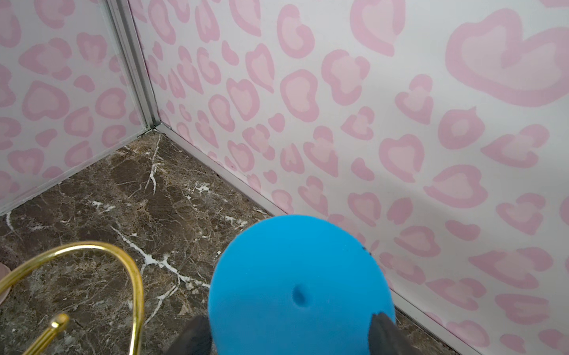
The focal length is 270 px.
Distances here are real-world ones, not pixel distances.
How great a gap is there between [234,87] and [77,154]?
417mm

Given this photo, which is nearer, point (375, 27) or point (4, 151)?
point (375, 27)

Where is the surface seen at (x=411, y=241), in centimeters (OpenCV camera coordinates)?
(19.4, 9.2, 40.0)

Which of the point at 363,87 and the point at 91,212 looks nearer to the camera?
the point at 363,87

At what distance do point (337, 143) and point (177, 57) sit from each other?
1.138 ft

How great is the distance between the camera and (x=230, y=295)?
9.0 centimetres

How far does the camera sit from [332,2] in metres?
0.290

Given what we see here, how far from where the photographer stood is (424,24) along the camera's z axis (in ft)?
0.824

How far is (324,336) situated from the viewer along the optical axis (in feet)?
0.279

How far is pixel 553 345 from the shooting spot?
34.5 cm

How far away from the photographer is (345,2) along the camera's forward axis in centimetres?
28.4

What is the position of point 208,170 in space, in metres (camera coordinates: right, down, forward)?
(-0.167, -0.014, 0.592)

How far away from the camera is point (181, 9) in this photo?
1.418ft

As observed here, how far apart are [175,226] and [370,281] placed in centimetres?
46.8

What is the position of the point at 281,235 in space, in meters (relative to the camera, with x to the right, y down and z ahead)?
(-0.001, 0.021, 0.102)

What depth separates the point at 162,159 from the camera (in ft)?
1.951

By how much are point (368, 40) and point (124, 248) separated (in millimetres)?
481

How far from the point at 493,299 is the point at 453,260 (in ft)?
0.234

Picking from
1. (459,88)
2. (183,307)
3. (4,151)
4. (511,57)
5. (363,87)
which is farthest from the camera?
(4,151)

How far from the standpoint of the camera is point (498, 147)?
0.267 metres

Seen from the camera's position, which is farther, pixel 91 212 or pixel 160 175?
pixel 160 175

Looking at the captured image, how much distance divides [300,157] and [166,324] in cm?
31.6

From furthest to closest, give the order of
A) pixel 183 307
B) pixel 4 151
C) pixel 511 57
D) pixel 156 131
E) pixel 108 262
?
pixel 156 131, pixel 4 151, pixel 108 262, pixel 183 307, pixel 511 57
